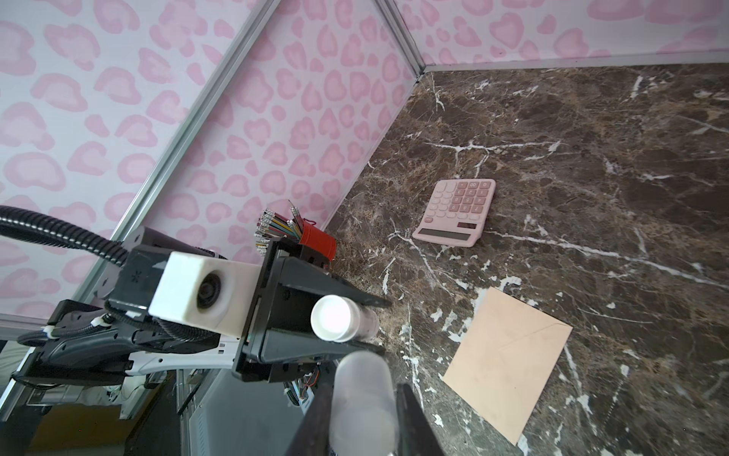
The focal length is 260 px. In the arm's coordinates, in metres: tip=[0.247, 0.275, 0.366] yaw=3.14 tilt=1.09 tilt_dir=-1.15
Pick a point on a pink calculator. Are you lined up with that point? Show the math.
Pink calculator: pixel (456, 211)
Going straight down, the gripper lands at: (359, 374)
Gap right in the picture ≈ -0.046 m (measured parallel to the ground, though from here the point appears right of the landing spot)
Gap up in the picture ≈ 0.247 m
Picture right, in the arm's axes = (cos(yaw), sin(yaw)) = (cos(3.14), sin(3.14)) = (-1.000, 0.002)
Picture up, in the arm's axes = (-sin(yaw), cos(yaw)) = (-0.002, -1.000)
Move = gap right × picture right + gap up × picture up = -0.046 × (-1.000, 0.002) + 0.247 × (-0.002, -1.000) = (0.046, -0.247) m
New position = tip + move = (0.247, 0.275) + (0.046, -0.247) = (0.293, 0.028) m
Distance to move = √(0.046² + (-0.247)²) = 0.251 m
Lined up (within 0.02 m)? 0.251 ≥ 0.02, so no
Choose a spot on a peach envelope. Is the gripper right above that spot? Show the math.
Peach envelope: pixel (508, 363)
Going straight down, the gripper lands at: (359, 374)
Gap right in the picture ≈ -0.016 m (measured parallel to the ground, though from here the point appears right of the landing spot)
Gap up in the picture ≈ 0.005 m
Picture right, in the arm's axes = (cos(yaw), sin(yaw)) = (cos(3.14), sin(3.14)) = (-1.000, 0.002)
Picture up, in the arm's axes = (-sin(yaw), cos(yaw)) = (-0.002, -1.000)
Move = gap right × picture right + gap up × picture up = -0.016 × (-1.000, 0.002) + 0.005 × (-0.002, -1.000) = (0.016, -0.005) m
New position = tip + move = (0.247, 0.275) + (0.016, -0.005) = (0.263, 0.270) m
Distance to move = √(0.016² + (-0.005)²) = 0.017 m
Lined up (within 0.02 m)? 0.017 < 0.02, so yes
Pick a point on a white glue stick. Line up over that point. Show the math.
White glue stick: pixel (339, 318)
Going straight down, the gripper lands at: (359, 374)
Gap right in the picture ≈ -0.038 m
Gap up in the picture ≈ 0.026 m
Picture right, in the arm's axes = (cos(yaw), sin(yaw)) = (cos(3.14), sin(3.14)) = (-1.000, 0.002)
Picture up, in the arm's axes = (-sin(yaw), cos(yaw)) = (-0.002, -1.000)
Move = gap right × picture right + gap up × picture up = -0.038 × (-1.000, 0.002) + 0.026 × (-0.002, -1.000) = (0.038, -0.026) m
New position = tip + move = (0.247, 0.275) + (0.038, -0.026) = (0.285, 0.249) m
Distance to move = √(0.038² + (-0.026)²) = 0.046 m
Lined up before the move (within 0.02 m)? 0.046 ≥ 0.02, so no
